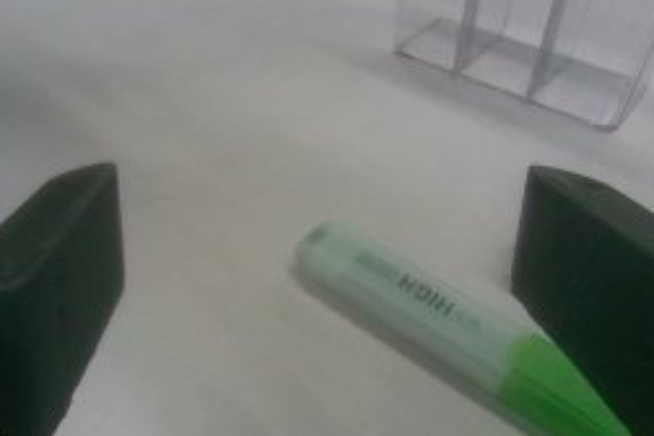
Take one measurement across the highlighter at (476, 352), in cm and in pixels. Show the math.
True span ≈ 2.5 cm
Edge pixels: (460, 376), (503, 314)
Span in the image = √((503 - 460)² + (376 - 314)²) = 75 px
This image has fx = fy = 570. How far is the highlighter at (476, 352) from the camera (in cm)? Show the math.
Distance from the camera = focal length × true span / span in the image = 570 × 2.5 / 75 = 19.0 cm
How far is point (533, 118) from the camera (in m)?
0.283
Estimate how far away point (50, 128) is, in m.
0.294
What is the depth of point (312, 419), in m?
0.173
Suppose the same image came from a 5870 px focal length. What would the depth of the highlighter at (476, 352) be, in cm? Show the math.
Distance from the camera = focal length × true span / span in the image = 5870 × 2.5 / 75 = 195.7 cm
